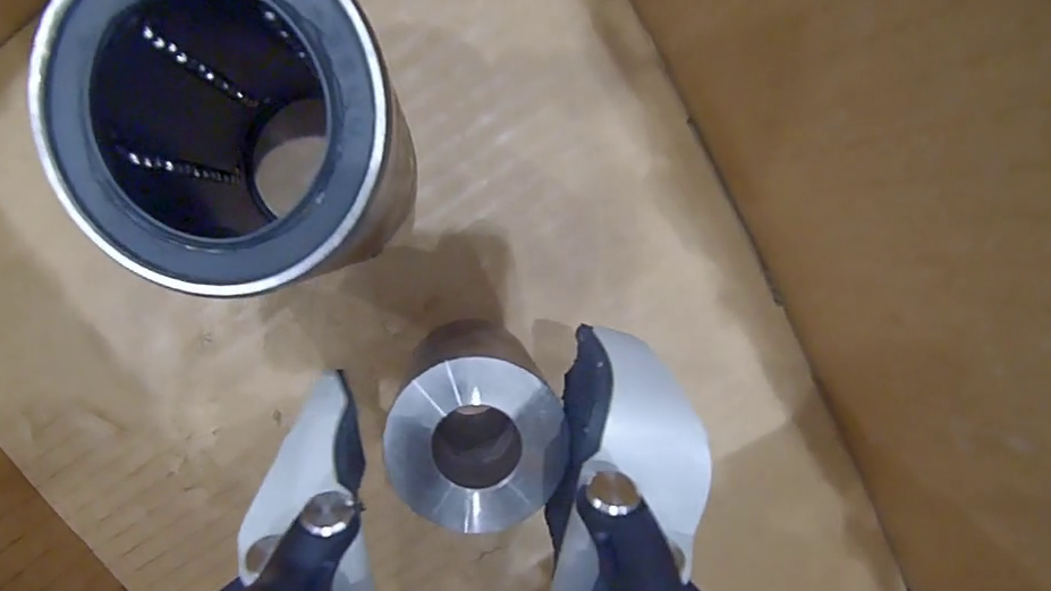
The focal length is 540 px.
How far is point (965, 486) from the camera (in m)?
0.114
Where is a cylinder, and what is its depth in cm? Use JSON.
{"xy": [219, 128], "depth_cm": 11.6}
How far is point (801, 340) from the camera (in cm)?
15.1
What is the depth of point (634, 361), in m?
0.104
